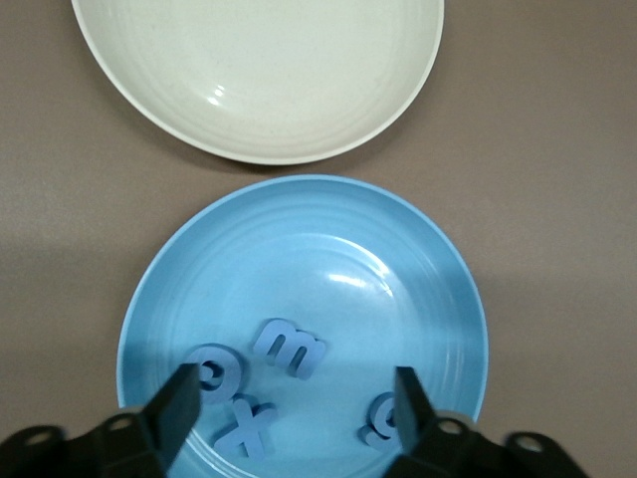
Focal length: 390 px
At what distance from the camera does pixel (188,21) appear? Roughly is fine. ~21 cm.
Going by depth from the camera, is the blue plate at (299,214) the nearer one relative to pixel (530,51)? Yes.
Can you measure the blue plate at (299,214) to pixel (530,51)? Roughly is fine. ~20 cm.
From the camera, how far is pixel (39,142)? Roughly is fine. ~20 cm.
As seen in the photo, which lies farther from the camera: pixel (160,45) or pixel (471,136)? Pixel (471,136).
